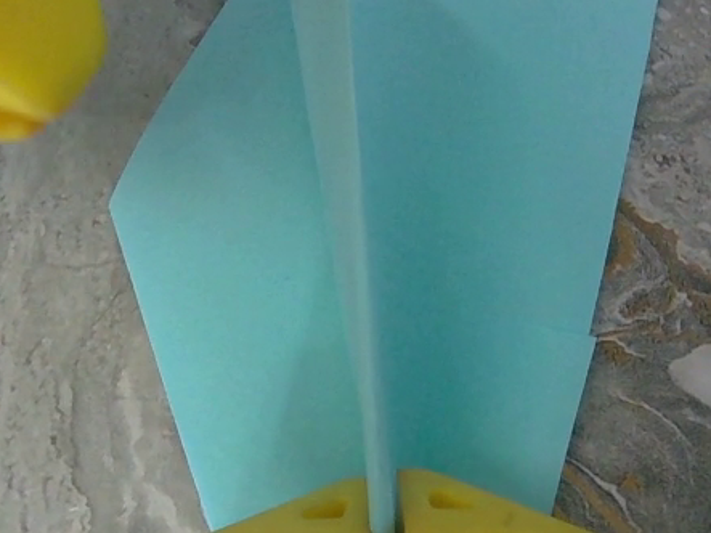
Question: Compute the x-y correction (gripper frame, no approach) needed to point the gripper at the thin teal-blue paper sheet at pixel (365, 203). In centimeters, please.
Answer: left by 0.4 cm, up by 3.2 cm

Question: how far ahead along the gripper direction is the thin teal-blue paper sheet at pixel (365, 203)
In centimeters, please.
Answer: 4.4 cm

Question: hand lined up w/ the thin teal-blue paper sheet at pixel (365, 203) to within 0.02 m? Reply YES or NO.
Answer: NO

